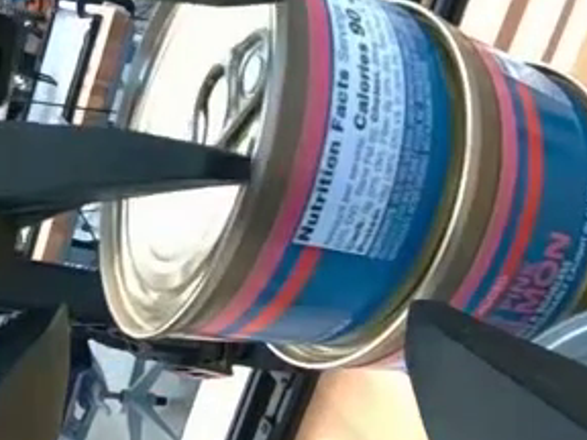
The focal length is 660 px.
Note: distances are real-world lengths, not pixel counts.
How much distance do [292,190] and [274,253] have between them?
0.038ft

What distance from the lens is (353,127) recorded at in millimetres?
111

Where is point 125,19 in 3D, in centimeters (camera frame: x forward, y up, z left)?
(161.3, 50.2, 42.0)

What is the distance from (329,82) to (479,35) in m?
0.162

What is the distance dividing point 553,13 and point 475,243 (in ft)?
0.435

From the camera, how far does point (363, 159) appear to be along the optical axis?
11.2 cm

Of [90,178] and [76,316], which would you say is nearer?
[90,178]

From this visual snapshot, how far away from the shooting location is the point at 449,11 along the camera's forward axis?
0.505 metres

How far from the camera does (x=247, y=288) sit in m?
0.115

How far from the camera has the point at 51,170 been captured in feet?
0.340

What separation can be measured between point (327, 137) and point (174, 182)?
2.5 cm

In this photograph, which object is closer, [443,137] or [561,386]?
[561,386]

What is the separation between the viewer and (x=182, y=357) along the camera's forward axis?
19.89 inches

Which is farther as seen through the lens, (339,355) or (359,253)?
(339,355)

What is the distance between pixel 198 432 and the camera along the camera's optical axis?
73.3 cm

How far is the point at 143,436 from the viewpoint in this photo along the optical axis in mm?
2593

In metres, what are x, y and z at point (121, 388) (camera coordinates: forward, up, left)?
(2.656, -0.691, 0.708)
